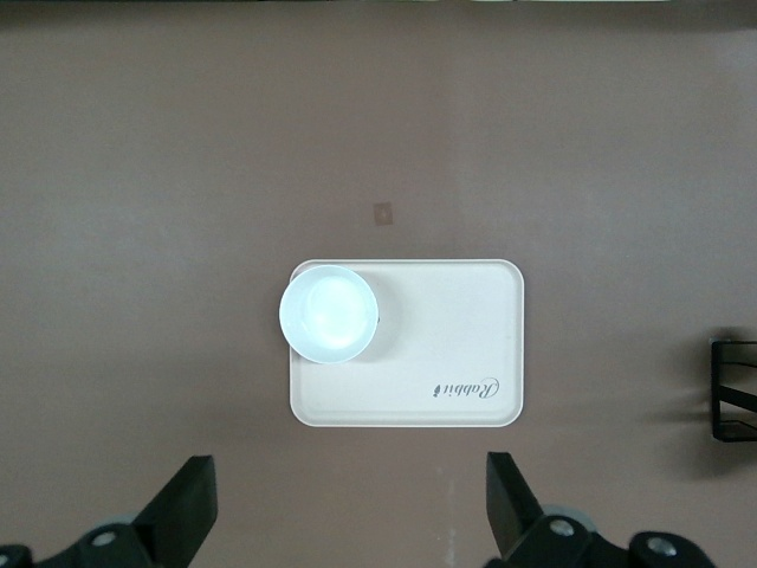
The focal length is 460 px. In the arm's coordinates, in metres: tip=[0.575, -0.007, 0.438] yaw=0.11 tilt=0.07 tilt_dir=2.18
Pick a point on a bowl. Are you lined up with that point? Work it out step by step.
Bowl: at (329, 308)
Spot straight below the gripper: (385, 326)
Gap right in the picture ≈ -0.071 m
Gap up in the picture ≈ 0.027 m
Picture right, in the arm's axes = (cos(yaw), sin(yaw)) = (cos(0.11), sin(0.11)) = (0.994, 0.110)
Picture up, in the arm's axes = (-sin(yaw), cos(yaw)) = (-0.110, 0.994)
Move = gap right × picture right + gap up × picture up = -0.071 × (0.994, 0.110) + 0.027 × (-0.110, 0.994) = (-0.074, 0.019) m
Goal = tip + move = (0.575, -0.007) + (-0.074, 0.019) = (0.501, 0.012) m
Length of the move = √((-0.074)² + 0.019²) = 0.076 m
Lined up (within 0.02 m)? 0.076 ≥ 0.02, so no
